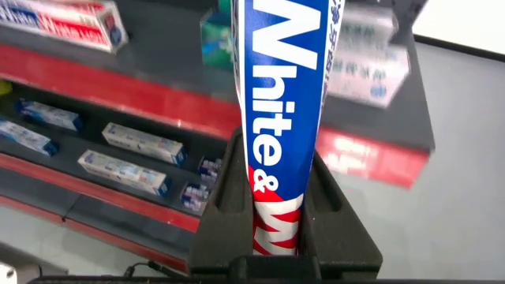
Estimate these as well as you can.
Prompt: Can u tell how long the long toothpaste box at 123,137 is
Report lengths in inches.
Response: 10.3 in

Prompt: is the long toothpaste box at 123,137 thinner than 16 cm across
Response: yes

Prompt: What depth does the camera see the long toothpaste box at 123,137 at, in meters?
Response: 0.773 m

